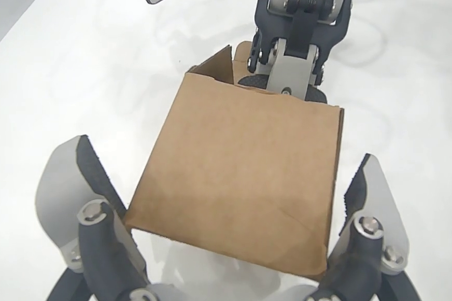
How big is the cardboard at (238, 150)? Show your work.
Physical size ≈ 8.2 cm
Edges: (162, 128), (335, 178)
Size in pixels = √((335 − 162)² + (178 − 128)²) = 180 px
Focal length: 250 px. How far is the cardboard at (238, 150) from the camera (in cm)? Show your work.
Distance = focal length × physical size ÷ size in pixels = 250 × 8.2 ÷ 180 = 11.4 cm
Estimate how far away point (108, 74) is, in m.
0.233
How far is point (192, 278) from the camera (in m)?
0.159
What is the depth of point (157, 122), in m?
0.210
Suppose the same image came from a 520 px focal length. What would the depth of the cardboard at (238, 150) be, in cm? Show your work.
Distance = focal length × physical size ÷ size in pixels = 520 × 8.2 ÷ 180 = 23.7 cm
